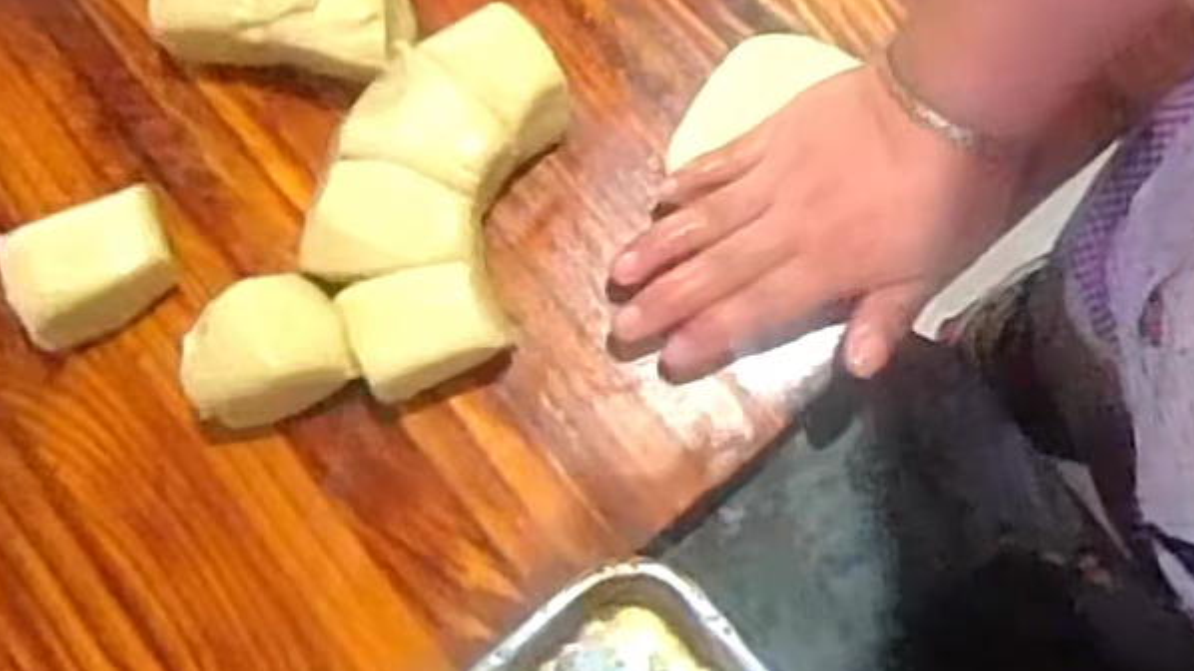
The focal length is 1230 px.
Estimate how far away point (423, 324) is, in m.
0.48
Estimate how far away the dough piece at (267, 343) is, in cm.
50.2
